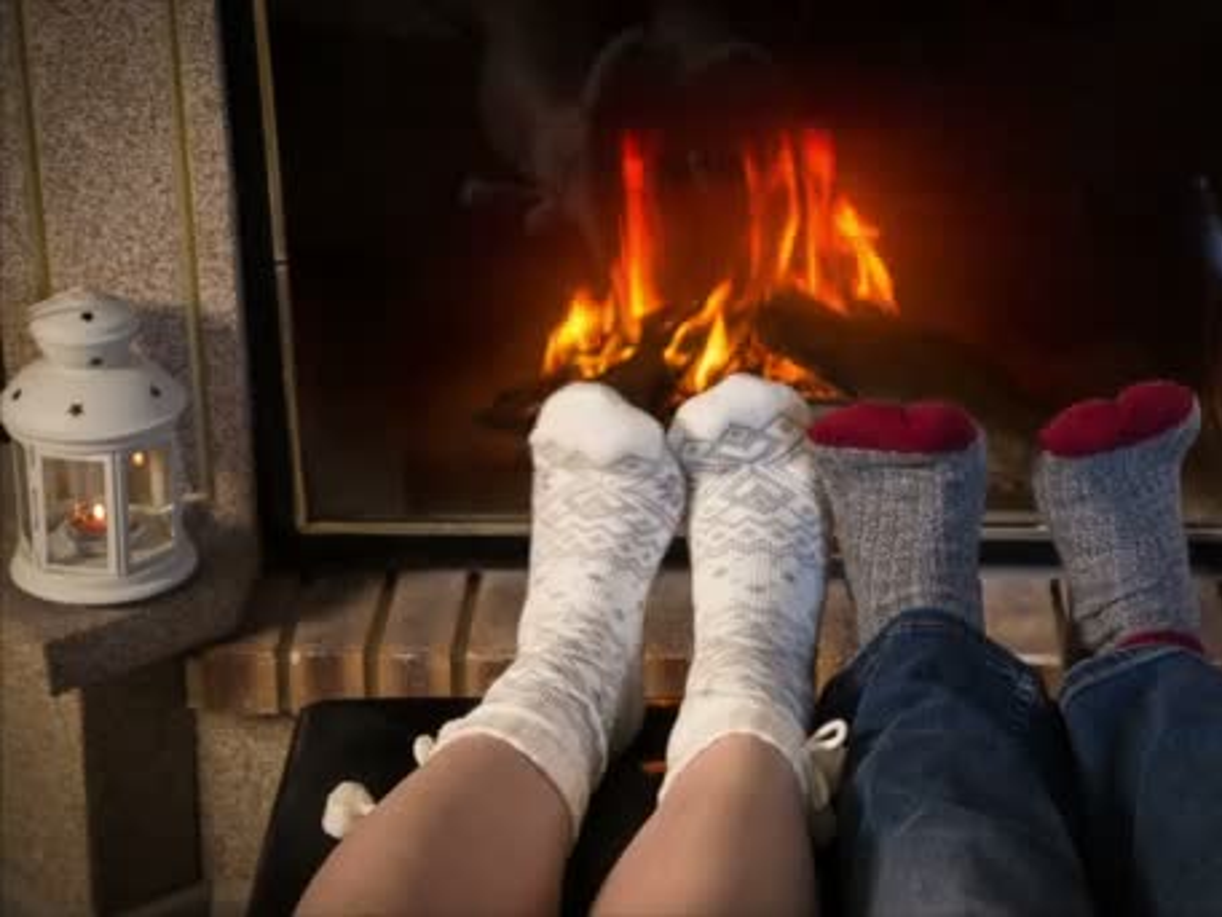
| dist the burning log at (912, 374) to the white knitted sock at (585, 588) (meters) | 0.40 |
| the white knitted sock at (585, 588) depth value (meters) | 2.14 |
